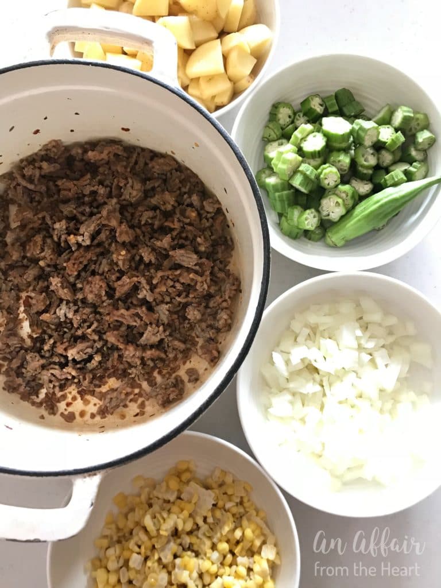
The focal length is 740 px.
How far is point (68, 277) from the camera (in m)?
0.621
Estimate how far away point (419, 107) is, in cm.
65.0
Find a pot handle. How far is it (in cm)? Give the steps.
Position in the image: (116, 35)
Endpoints: (46, 15), (176, 53)
Span in the image = sqrt((176 - 46)^2 + (53 - 15)^2) = 135 px
Physical span ≈ 9.5 cm
Distance = focal length * physical span / span in the image = 740 * 9.5 / 135 = 52.1 cm
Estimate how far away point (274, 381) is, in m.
0.648
